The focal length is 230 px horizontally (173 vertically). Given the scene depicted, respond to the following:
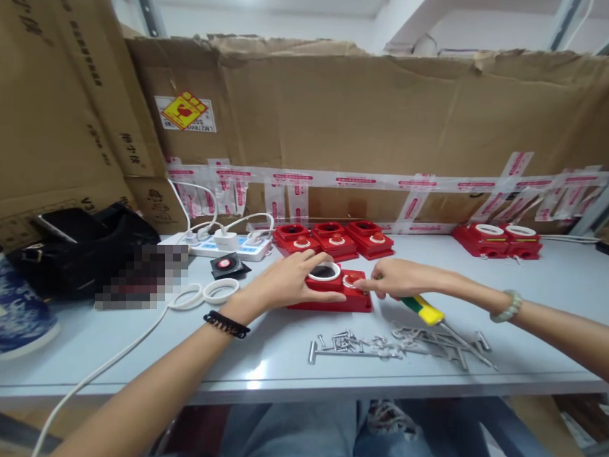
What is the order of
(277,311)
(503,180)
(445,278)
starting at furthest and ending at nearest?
(503,180) → (277,311) → (445,278)

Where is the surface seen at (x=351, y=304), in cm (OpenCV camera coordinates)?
(6.9, 14.4, 32.9)

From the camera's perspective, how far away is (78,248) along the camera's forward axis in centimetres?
37.7

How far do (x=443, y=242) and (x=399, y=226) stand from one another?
11.9 centimetres

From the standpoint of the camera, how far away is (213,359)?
10.16 inches

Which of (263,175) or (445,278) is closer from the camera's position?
(445,278)

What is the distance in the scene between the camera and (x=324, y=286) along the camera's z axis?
319 millimetres

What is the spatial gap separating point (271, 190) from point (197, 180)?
0.17m

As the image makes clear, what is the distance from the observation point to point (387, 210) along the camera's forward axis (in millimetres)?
529

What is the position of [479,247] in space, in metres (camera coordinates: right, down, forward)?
(0.388, 0.057, 0.469)

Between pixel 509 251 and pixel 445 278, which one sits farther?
pixel 509 251

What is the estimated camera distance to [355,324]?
32.1cm

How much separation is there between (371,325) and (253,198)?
0.40m

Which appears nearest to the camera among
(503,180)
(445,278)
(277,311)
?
(445,278)

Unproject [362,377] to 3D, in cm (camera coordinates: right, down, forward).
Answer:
(6.6, 21.9, 25.8)

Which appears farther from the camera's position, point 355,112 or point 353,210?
point 353,210

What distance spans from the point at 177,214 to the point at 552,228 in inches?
38.30

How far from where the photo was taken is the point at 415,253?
495 millimetres

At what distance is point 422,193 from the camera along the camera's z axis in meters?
0.47

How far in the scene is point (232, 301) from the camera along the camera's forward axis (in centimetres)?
28.6

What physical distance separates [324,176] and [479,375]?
45.2cm

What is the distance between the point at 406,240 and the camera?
1.832ft

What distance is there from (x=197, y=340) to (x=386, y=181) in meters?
0.45
